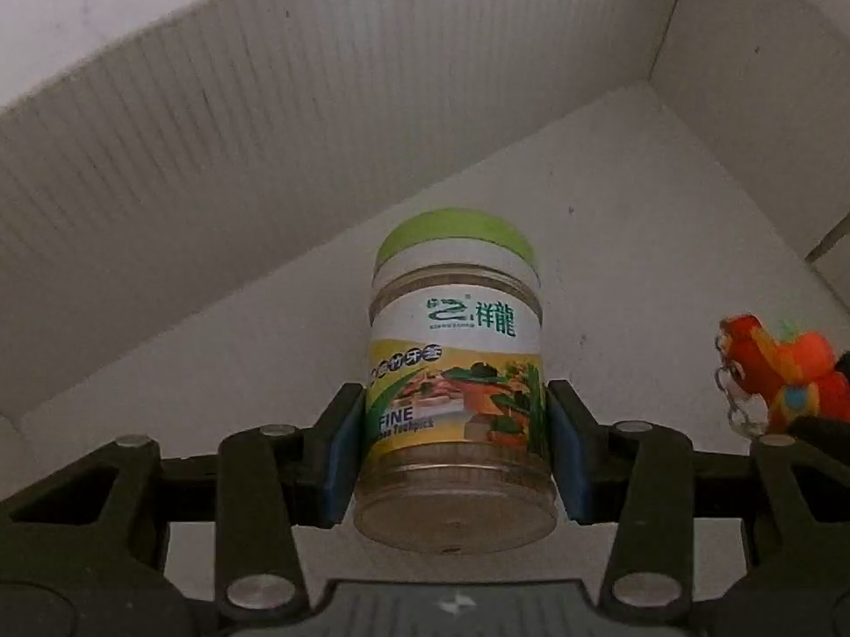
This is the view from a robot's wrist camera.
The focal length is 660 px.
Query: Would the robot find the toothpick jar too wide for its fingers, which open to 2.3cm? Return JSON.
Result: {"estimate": true}
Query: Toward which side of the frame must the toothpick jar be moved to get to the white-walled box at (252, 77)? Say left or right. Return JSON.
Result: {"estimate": "left"}
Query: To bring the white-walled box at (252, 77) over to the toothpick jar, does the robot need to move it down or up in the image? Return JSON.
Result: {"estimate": "down"}
